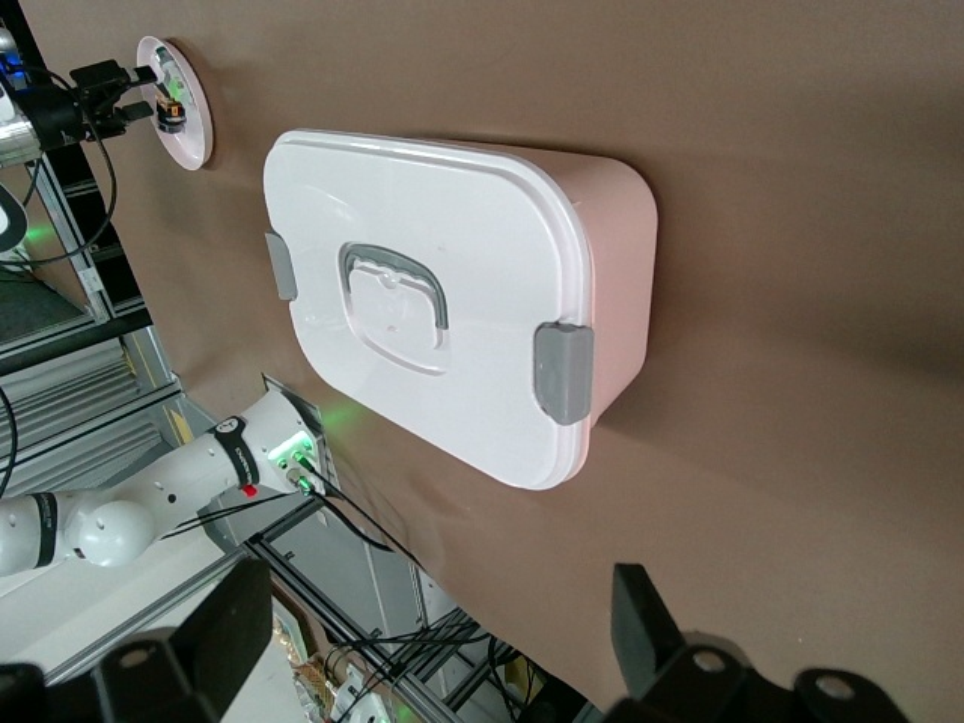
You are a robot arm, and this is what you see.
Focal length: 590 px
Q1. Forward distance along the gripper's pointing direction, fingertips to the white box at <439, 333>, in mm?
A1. 265

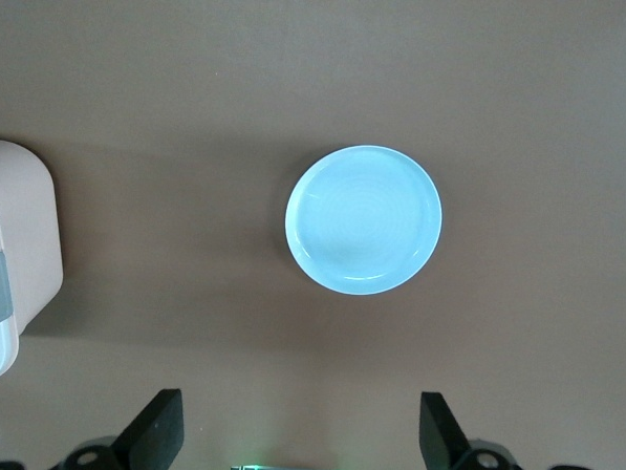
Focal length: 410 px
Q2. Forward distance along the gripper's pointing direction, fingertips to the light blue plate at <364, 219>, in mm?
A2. 336

